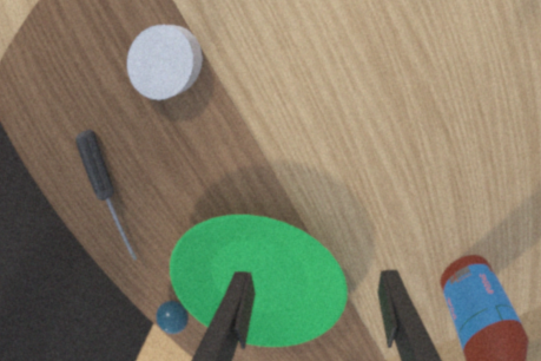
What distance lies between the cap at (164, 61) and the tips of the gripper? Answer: 18.4 centimeters
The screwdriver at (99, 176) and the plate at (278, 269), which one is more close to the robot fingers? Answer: the plate
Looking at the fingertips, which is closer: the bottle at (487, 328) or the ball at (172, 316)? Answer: the bottle
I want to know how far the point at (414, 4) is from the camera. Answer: 17.1 centimeters
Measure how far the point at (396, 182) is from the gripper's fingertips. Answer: 12.9 centimeters
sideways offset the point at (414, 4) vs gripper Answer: right by 6.9 centimeters
